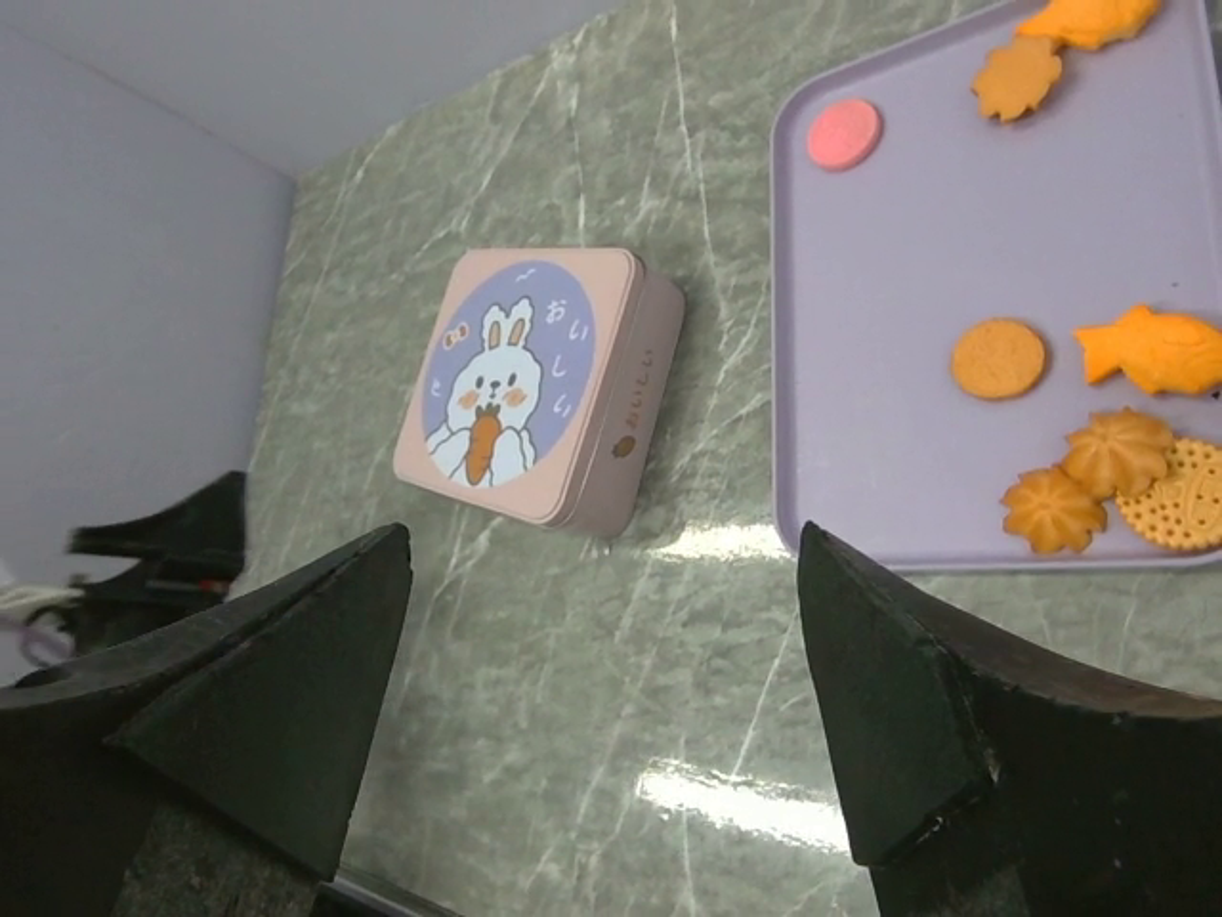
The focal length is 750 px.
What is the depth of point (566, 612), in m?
0.516
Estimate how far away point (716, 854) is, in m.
0.416
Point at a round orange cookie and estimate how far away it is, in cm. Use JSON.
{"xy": [997, 356], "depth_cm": 37.1}
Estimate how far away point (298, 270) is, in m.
0.851
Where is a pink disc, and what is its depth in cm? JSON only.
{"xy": [844, 134], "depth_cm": 45.1}
